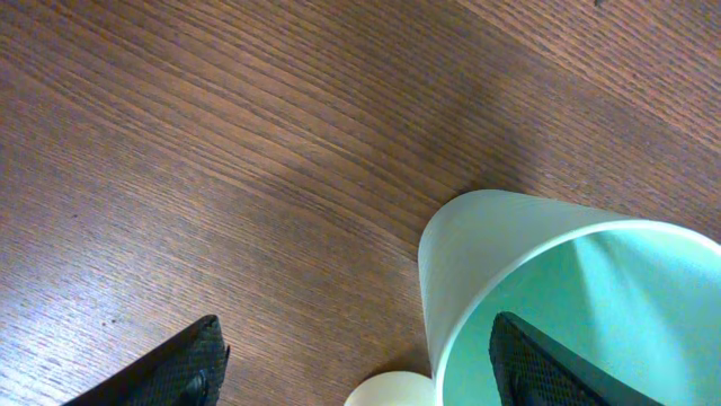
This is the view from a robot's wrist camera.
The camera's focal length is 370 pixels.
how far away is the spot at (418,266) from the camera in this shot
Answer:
16.1 centimetres
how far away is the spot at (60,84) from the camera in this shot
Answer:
14.7 centimetres
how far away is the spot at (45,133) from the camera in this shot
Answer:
15.2 centimetres
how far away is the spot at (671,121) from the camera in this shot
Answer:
15.7 centimetres
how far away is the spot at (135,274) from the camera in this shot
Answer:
16.8 centimetres
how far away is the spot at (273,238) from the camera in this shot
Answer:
16.6 centimetres
